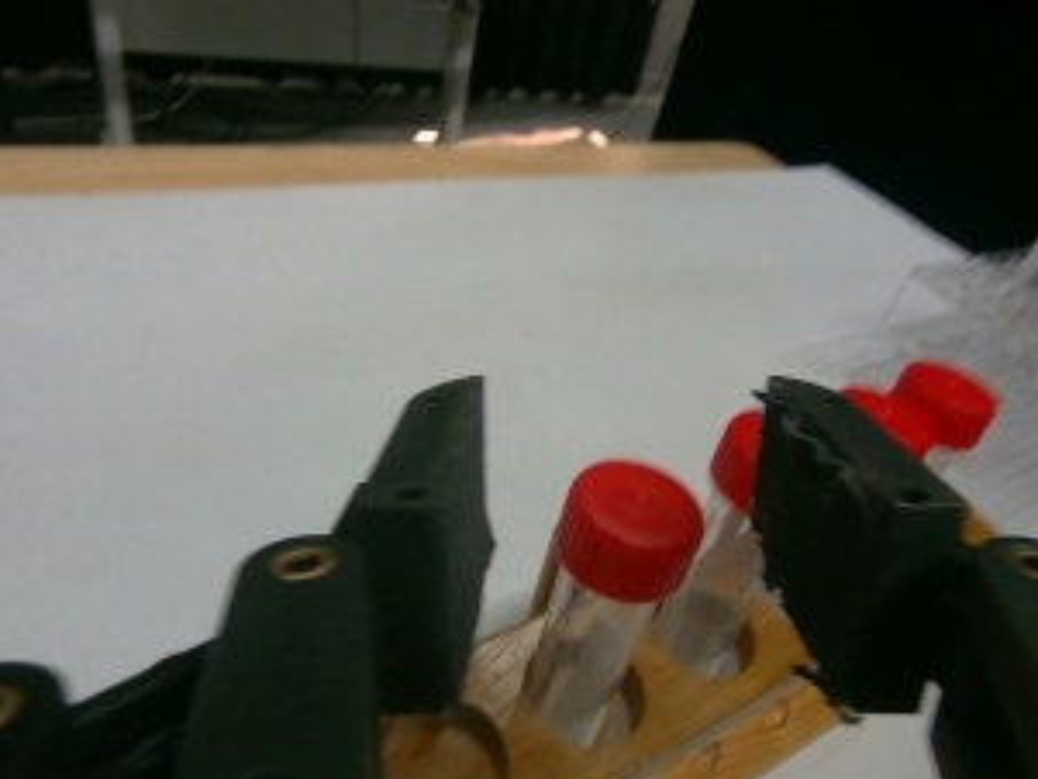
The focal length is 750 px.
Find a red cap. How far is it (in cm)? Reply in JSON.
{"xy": [950, 394], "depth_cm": 15.9}
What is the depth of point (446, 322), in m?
0.364
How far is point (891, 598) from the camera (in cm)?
7.1
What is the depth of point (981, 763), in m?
0.064
